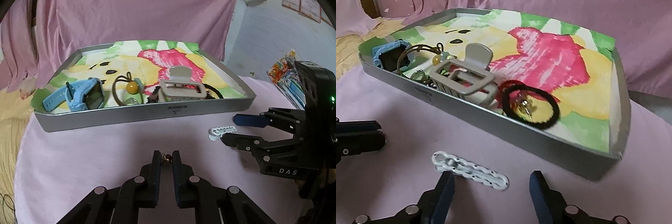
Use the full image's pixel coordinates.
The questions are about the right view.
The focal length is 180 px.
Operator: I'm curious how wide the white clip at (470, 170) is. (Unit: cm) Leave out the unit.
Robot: 1.3
